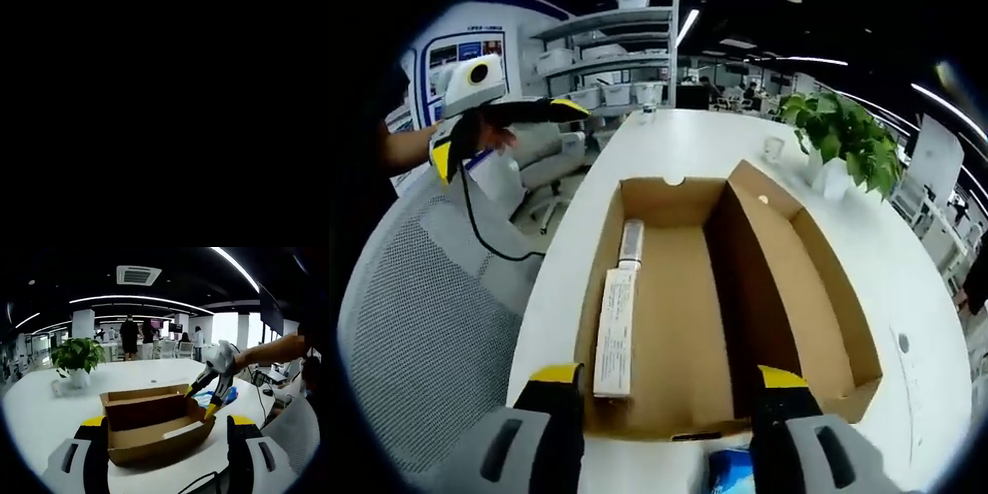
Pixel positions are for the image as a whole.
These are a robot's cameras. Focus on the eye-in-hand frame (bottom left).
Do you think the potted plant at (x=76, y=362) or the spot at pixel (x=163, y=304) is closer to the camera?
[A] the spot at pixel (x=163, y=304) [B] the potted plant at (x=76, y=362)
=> B
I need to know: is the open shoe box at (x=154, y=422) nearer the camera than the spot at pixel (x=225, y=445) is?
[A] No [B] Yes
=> A
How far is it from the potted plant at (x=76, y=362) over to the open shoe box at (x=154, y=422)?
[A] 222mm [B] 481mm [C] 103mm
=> B
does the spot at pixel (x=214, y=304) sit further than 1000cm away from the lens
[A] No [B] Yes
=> A
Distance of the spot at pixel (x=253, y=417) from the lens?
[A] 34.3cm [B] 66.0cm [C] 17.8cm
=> A
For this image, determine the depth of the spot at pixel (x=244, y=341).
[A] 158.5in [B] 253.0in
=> A
